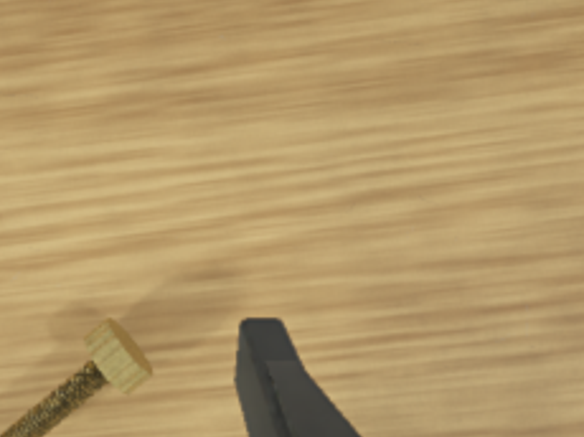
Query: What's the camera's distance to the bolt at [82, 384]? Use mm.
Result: roughly 190 mm
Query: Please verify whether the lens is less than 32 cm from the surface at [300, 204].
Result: yes
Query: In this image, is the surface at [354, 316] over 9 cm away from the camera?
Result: yes
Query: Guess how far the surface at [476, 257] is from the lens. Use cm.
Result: roughly 24 cm
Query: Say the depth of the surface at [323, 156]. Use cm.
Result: roughly 24 cm
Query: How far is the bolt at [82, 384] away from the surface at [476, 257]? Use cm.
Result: roughly 17 cm
